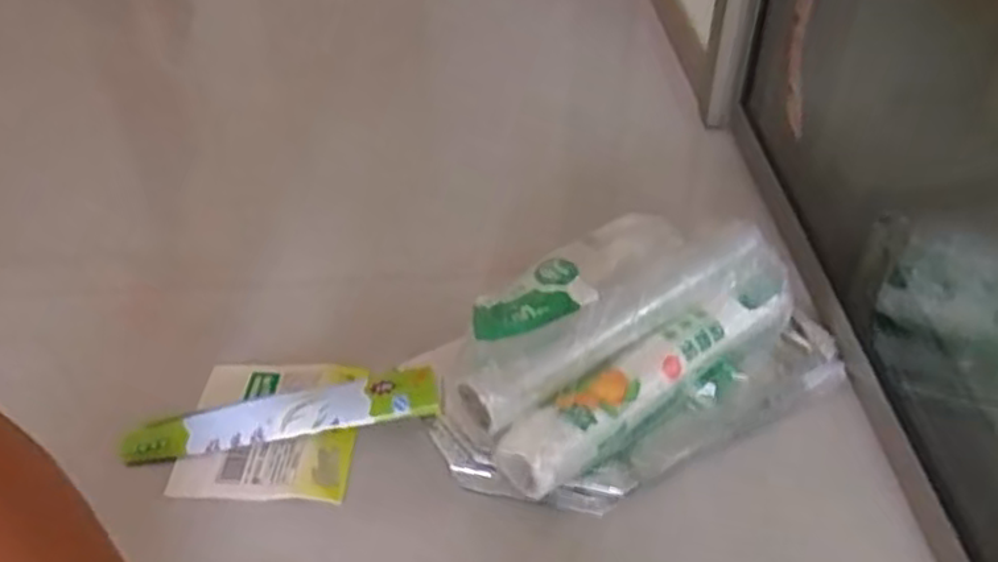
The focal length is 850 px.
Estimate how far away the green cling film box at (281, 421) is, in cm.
69.3
